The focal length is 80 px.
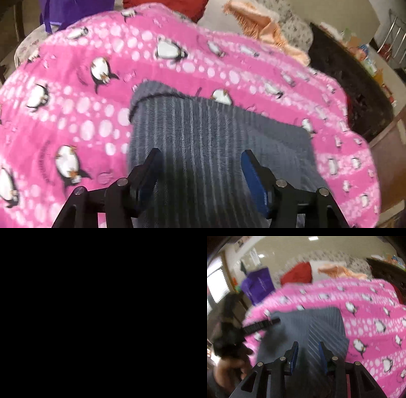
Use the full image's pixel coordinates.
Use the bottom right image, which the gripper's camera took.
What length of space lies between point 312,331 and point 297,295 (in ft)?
0.827

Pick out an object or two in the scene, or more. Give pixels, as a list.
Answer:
- bright window (215,284)

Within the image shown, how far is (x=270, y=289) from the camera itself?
0.613 meters

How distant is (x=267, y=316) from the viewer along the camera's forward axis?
1.152 feet

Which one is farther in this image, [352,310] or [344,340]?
[352,310]

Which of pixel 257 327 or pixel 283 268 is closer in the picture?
pixel 257 327

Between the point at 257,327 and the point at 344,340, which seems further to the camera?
the point at 344,340

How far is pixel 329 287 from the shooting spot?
0.343 metres

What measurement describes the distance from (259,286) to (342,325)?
71.6cm

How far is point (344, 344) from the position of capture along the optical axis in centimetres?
13.7

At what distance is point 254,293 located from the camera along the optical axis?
1.735ft

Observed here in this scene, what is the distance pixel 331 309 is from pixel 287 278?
2.518 feet

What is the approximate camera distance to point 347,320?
0.225 metres

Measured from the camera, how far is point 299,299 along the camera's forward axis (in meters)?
0.317

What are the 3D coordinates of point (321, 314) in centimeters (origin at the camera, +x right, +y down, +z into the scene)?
(4.1, -2.6, 20.9)

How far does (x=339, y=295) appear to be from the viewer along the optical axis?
0.277 m

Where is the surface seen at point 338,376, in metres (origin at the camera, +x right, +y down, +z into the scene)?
(0.025, 0.042, 0.049)

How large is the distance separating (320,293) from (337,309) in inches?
5.84
